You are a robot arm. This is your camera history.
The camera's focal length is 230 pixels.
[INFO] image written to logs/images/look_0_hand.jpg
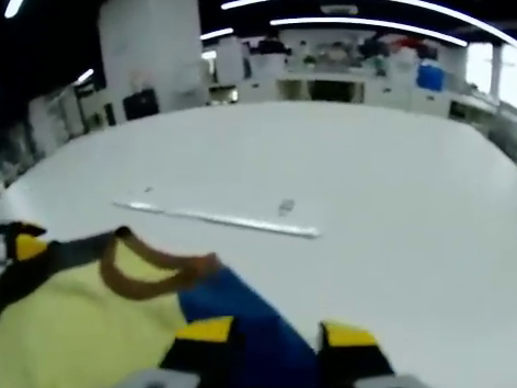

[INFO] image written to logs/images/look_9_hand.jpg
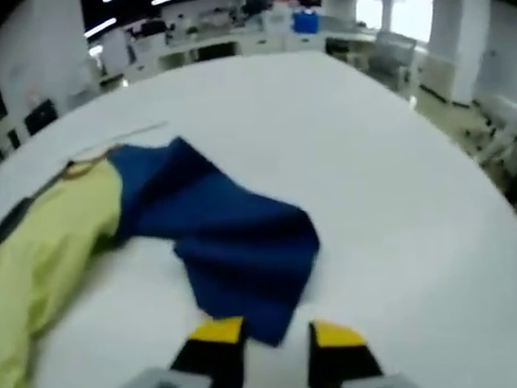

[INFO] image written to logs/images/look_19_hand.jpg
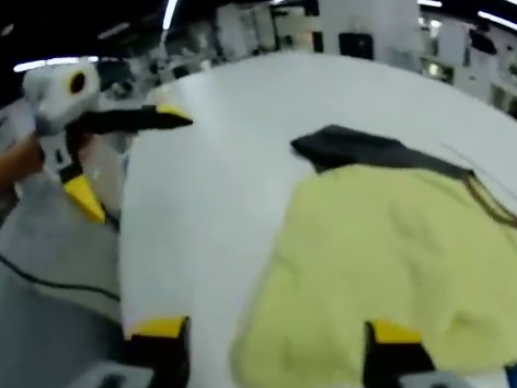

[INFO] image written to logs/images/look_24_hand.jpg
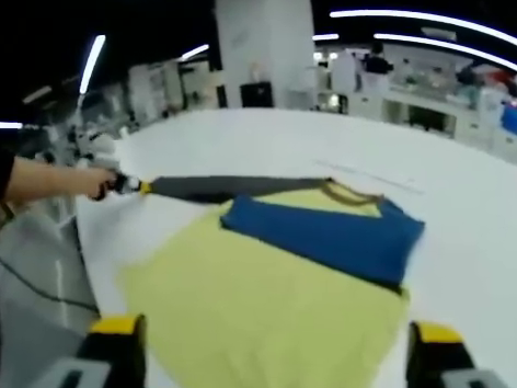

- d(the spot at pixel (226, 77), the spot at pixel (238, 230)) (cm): 330.8
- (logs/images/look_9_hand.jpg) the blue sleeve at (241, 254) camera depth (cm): 14.1
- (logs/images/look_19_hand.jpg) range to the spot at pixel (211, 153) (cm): 41.7
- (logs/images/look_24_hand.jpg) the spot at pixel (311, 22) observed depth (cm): 274.9
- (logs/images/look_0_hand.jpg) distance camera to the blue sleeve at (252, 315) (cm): 12.7
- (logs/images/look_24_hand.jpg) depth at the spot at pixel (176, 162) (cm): 73.7
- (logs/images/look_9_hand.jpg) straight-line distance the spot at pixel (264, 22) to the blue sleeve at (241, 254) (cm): 241.4
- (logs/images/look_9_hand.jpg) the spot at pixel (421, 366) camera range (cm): 8.2
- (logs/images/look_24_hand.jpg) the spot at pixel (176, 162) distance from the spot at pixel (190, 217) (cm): 37.3
